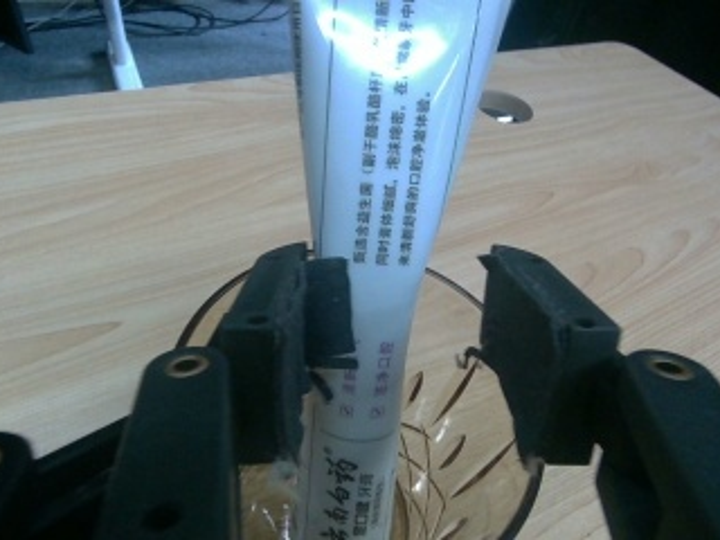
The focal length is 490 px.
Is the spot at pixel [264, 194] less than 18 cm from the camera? no
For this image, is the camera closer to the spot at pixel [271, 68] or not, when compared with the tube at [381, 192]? no
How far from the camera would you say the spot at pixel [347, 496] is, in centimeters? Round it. 11 cm
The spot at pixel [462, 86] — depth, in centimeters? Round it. 8 cm
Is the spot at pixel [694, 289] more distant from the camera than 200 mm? yes
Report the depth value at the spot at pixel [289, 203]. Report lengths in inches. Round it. 11 in
